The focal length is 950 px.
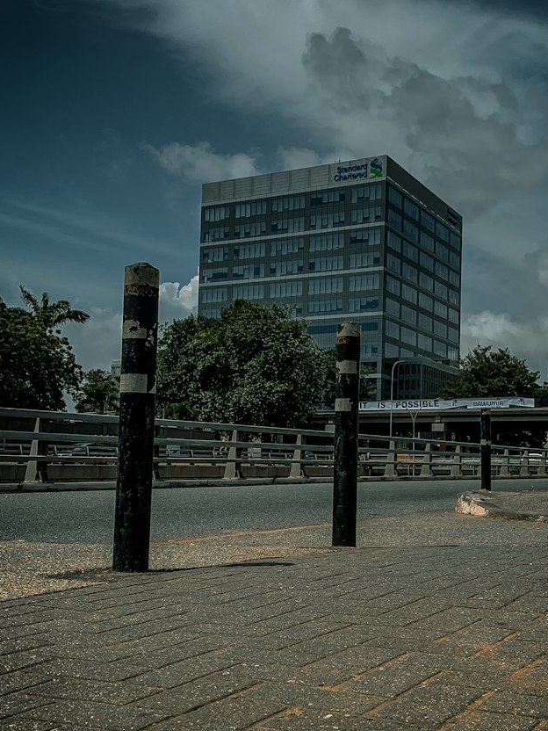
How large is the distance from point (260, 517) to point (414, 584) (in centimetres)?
638

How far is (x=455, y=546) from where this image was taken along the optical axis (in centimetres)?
704

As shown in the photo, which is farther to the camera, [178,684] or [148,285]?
[148,285]

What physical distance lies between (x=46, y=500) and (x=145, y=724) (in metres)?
9.37

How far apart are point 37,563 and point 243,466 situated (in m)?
15.6

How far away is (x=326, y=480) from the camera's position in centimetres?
2214

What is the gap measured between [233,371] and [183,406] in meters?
3.72

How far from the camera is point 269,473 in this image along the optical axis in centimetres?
2309

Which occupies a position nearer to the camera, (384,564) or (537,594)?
(537,594)

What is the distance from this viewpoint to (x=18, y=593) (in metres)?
4.74

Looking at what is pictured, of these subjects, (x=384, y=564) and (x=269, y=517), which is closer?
(x=384, y=564)

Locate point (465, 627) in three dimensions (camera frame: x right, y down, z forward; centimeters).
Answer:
(77, 105, 372)

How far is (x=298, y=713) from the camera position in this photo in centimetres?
260

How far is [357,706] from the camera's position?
8.73 ft

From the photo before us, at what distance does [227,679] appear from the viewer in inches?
115

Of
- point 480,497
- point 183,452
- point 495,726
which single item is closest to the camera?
point 495,726

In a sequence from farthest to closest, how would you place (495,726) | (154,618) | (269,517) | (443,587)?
(269,517) → (443,587) → (154,618) → (495,726)

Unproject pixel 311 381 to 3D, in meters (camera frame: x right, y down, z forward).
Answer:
(2.20, 0.98, 55.43)

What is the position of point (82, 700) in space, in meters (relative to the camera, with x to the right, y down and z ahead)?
(-0.56, 0.97, 2.74)

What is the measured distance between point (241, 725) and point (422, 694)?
0.61 meters

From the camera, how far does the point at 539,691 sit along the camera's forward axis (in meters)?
2.83

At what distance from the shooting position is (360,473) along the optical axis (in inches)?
1155

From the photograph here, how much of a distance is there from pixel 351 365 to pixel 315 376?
4817 centimetres
